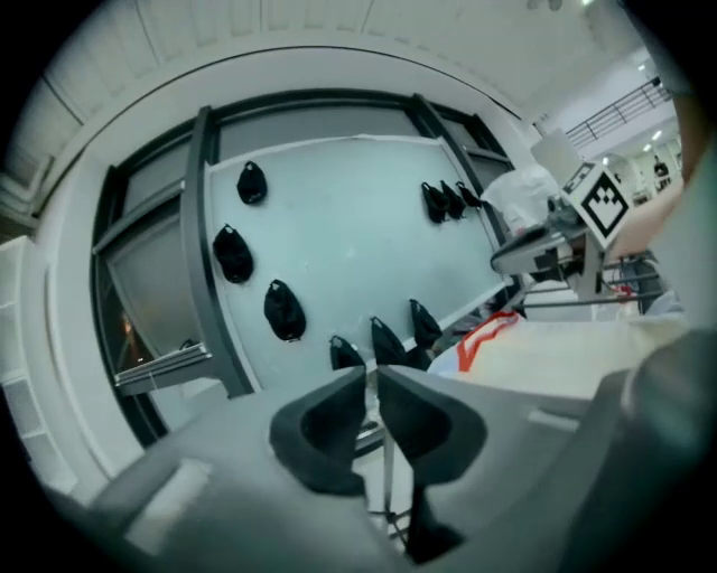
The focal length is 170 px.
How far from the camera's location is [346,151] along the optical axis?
0.816 m

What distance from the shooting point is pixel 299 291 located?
68.3 cm

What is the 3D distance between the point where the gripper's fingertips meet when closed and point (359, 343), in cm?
64.5

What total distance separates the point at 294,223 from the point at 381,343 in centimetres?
64.4

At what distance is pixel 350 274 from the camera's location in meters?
0.745

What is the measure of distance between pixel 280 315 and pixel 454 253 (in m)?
0.939

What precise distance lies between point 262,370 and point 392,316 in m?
0.622

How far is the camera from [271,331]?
0.635m

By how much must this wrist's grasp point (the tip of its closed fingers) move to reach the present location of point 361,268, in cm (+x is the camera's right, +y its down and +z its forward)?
(-3.1, -12.6, 65.1)

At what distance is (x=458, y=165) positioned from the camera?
101.4cm

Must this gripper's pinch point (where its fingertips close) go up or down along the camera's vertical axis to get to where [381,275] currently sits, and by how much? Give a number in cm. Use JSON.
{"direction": "up", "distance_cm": 9.1}

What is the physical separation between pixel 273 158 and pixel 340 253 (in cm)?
64.3

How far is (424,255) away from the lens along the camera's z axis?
2.818 ft

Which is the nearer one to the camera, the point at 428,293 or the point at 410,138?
the point at 428,293

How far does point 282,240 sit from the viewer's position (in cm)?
68.5

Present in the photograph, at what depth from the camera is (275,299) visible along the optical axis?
1.891 ft

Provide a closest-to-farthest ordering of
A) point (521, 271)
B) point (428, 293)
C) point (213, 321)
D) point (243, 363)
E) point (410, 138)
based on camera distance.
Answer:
point (521, 271)
point (213, 321)
point (243, 363)
point (428, 293)
point (410, 138)

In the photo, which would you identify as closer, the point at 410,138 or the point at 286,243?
the point at 286,243

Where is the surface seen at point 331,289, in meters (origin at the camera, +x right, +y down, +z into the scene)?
(-0.152, 0.023, 0.717)

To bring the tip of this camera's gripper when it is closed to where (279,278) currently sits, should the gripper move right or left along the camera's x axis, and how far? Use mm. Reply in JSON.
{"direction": "left", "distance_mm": 374}

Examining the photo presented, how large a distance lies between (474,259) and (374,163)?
837mm

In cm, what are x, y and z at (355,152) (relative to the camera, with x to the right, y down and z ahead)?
(-6.2, -75.5, 83.0)

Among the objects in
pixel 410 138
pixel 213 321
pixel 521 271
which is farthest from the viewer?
pixel 410 138

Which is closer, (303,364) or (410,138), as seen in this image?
(303,364)

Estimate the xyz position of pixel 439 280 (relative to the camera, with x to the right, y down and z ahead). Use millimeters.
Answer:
(393, -20, 869)

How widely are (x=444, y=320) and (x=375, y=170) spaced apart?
2.971 ft

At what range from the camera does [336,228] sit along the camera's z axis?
0.752 metres
